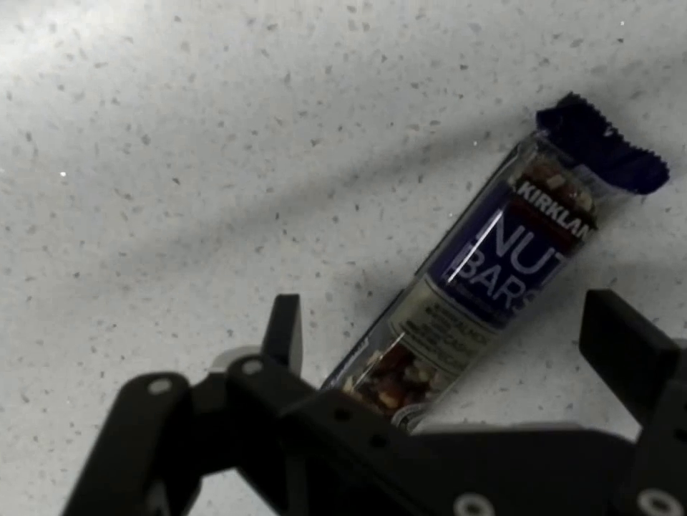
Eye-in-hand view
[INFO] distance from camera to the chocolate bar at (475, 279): 169 millimeters.
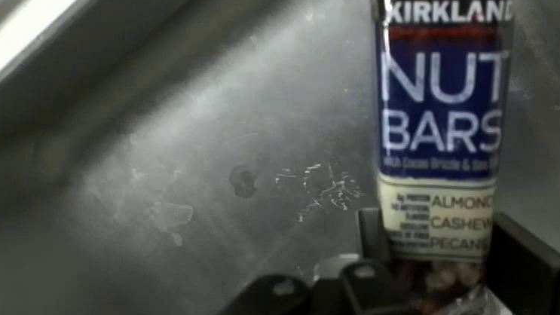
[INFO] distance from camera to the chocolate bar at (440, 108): 128 millimeters.
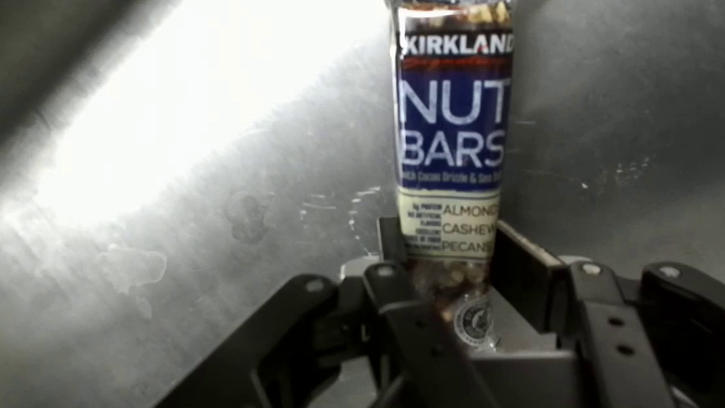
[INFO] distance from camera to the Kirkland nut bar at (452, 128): 129 millimeters.
